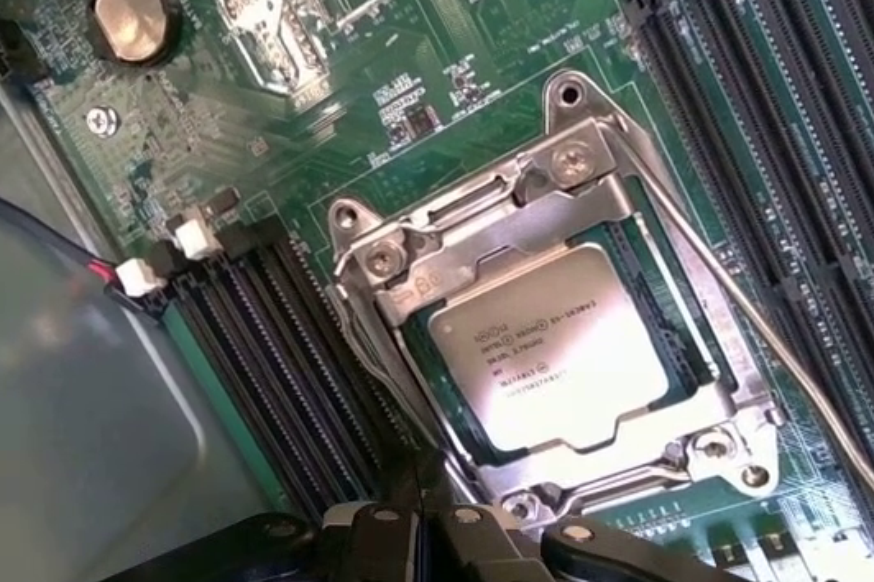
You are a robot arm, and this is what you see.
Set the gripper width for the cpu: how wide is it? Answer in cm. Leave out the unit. 4.3
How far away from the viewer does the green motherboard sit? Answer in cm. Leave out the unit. 14.4
